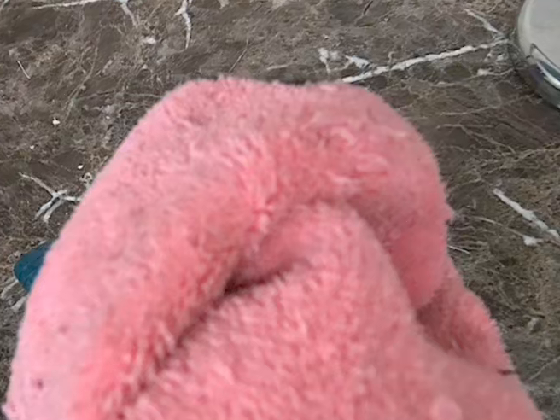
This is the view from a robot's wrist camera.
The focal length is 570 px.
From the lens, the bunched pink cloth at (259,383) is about 0.067 m away.
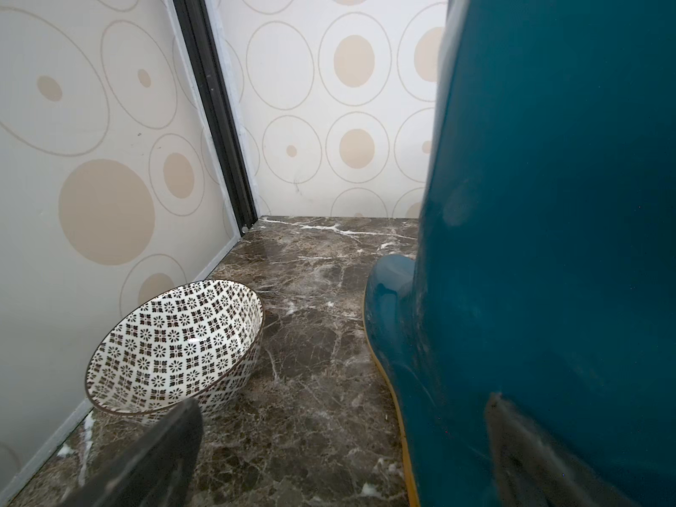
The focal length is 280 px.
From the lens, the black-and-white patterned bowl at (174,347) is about 0.252 m away.
